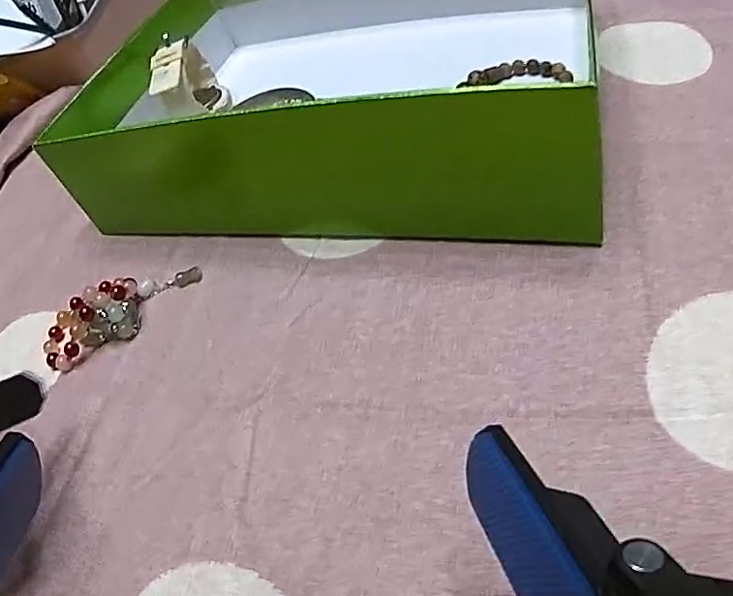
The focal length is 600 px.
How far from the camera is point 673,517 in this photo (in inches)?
6.09

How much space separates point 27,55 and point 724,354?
0.554 meters

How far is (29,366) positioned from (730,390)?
0.315 metres

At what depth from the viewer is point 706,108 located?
25.2 centimetres

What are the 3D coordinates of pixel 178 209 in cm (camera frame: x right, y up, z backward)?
(-9.3, 4.4, -28.4)

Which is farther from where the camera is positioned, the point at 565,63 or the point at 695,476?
the point at 565,63

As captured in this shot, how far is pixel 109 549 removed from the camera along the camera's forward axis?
197 millimetres

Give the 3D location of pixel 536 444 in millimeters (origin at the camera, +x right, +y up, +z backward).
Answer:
(56, -47, -184)

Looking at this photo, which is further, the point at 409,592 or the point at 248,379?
the point at 248,379

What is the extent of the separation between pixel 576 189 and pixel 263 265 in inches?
5.63

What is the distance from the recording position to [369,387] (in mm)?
216

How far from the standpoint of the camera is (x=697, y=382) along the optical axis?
178 millimetres

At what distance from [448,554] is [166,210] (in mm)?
212

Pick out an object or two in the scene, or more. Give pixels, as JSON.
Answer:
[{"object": "dark bead bracelet", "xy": [524, 71]}]

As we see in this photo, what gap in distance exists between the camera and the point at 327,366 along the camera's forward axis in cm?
22.7

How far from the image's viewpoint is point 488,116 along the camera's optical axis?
19.0 centimetres

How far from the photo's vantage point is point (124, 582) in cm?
18.7

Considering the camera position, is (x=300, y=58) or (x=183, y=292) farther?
(x=300, y=58)
